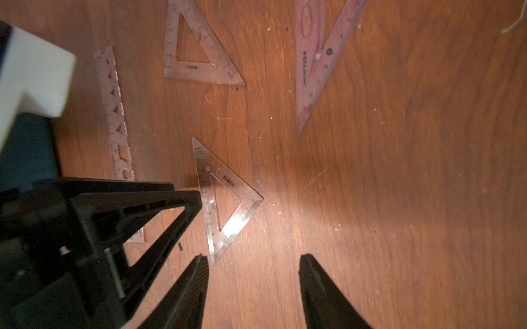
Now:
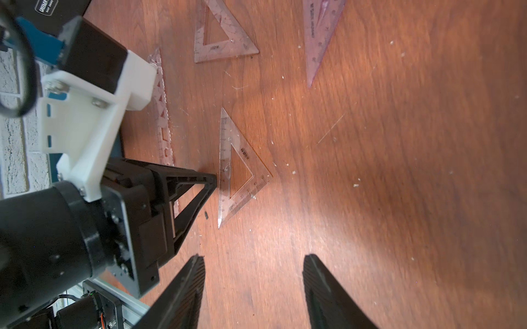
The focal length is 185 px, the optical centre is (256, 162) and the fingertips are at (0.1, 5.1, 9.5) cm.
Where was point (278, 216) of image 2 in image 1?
[262, 251]
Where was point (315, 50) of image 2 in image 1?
[306, 99]
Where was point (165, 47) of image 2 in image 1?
[121, 47]
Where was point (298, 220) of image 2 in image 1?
[282, 257]
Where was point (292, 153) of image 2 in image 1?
[278, 195]
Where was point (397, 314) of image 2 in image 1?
out of view
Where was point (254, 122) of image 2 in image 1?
[238, 158]
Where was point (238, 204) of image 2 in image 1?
[220, 242]
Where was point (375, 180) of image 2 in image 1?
[353, 227]
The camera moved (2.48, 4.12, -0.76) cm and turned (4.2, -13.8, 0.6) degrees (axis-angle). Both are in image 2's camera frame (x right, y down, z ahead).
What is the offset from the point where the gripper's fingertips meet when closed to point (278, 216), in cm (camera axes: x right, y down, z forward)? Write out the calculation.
Same point in image 1: (262, 251)
Lens distortion: small
Corrected for the turn = (262, 251) rotated by (-4.2, 13.8, -0.6) degrees = (310, 272)
Disparity in y = 272 - 216 = 56 px
Pixels from centre = 272 - 162 = 110 px
Depth = (focal length * move down - pixels from centre * move ahead) / disparity = (185 * 4.12 - 110 * (-0.76)) / 56 = (762.2 - (-83.6)) / 56 = 845.8 / 56 = 15.1 cm
Right of the camera: about 1.8 cm
Down from the camera: about 4.1 cm
Offset = (right, down, depth) - fingertips = (1.8, 4.1, 15.1) - (0.1, 5.1, 9.5) = (1.7, -1.0, 5.6) cm
Would the fingertips close on that exact spot? no
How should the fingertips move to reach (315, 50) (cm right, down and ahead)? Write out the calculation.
Same point in image 1: (306, 99)
Lens distortion: small
Corrected for the turn = (306, 99) rotated by (-4.2, 13.8, -0.6) degrees = (356, 108)
Disparity in y = 108 - 50 = 58 px
Pixels from centre = 108 - 162 = -54 px
Depth = (focal length * move down - pixels from centre * move ahead) / disparity = (185 * 4.12 - (-54) * (-0.76)) / 58 = (762.2 - 41.04) / 58 = 721.16 / 58 = 12.4 cm
Right of the camera: about 3.9 cm
Down from the camera: about -7.0 cm
Offset = (right, down, depth) - fingertips = (3.9, -7.0, 12.4) - (0.1, 5.1, 9.5) = (3.8, -12.1, 2.9) cm
Would the fingertips close on that exact spot? no
